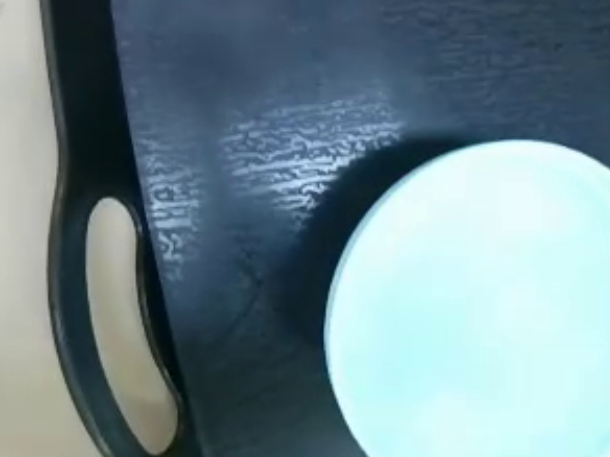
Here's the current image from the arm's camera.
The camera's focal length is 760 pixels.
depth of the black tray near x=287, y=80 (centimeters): 25
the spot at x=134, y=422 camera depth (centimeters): 26
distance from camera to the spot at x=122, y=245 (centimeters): 25
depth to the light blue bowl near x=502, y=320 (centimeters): 21
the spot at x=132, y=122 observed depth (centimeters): 24
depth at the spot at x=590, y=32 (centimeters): 27
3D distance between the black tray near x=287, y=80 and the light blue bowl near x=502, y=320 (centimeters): 11
